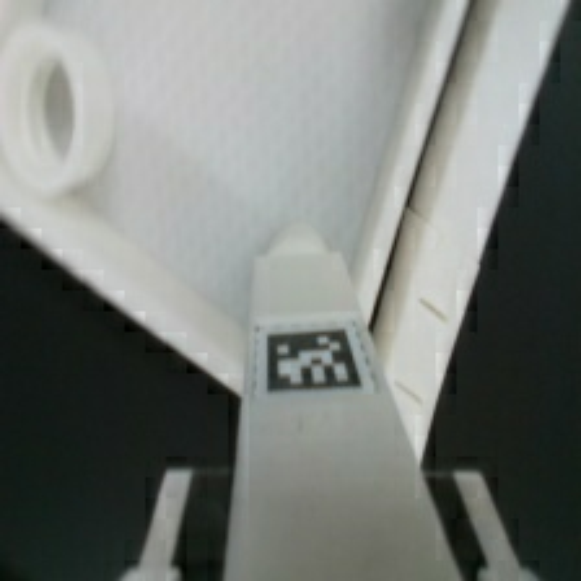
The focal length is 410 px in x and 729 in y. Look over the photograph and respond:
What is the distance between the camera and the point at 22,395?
0.19 meters

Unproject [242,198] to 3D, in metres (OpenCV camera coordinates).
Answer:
(-0.022, -0.021, 0.173)

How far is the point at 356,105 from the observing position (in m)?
0.17

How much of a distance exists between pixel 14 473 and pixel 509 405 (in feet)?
0.75

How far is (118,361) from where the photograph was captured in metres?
0.19

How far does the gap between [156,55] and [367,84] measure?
0.09 meters

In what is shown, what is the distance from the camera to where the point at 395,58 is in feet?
0.54

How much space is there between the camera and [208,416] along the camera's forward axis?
7.41 inches

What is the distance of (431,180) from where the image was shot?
0.486 ft

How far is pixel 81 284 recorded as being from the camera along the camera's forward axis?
7.17 inches

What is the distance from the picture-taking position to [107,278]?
0.16m

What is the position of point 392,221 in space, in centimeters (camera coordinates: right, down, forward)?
(3.6, -1.3, 15.1)

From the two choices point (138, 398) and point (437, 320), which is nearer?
point (437, 320)

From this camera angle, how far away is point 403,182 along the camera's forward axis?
0.15 metres

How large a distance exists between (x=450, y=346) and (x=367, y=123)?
0.195 ft

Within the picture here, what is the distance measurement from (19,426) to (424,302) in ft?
0.60

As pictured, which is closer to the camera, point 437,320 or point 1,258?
point 437,320

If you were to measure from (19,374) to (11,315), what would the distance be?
0.052ft

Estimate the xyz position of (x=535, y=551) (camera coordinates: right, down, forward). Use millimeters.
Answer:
(113, 70, 192)

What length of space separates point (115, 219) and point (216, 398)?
6.2 cm
